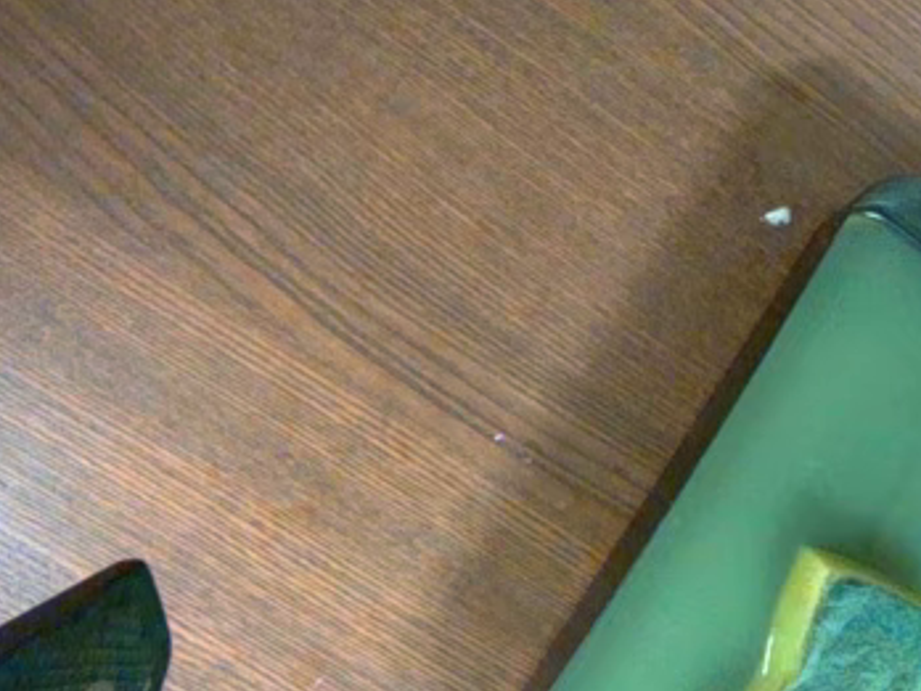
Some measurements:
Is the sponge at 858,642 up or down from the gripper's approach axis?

down

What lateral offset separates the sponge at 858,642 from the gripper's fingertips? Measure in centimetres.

right 9.0 centimeters

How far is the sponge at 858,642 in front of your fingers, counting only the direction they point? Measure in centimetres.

13.8 centimeters

